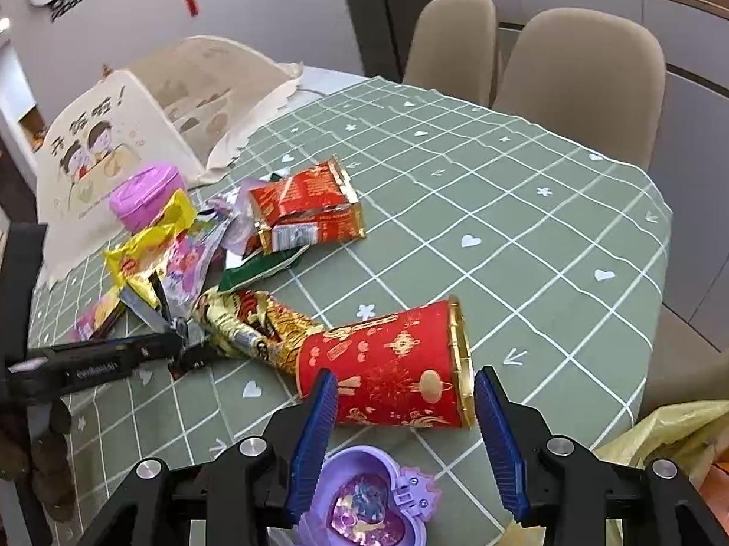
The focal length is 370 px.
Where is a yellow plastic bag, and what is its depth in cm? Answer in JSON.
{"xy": [687, 434], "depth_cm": 12.9}
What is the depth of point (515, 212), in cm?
30.3
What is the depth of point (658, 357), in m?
0.955
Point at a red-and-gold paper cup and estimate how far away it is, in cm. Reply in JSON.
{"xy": [402, 368], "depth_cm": 16.1}
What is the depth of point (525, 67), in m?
0.714
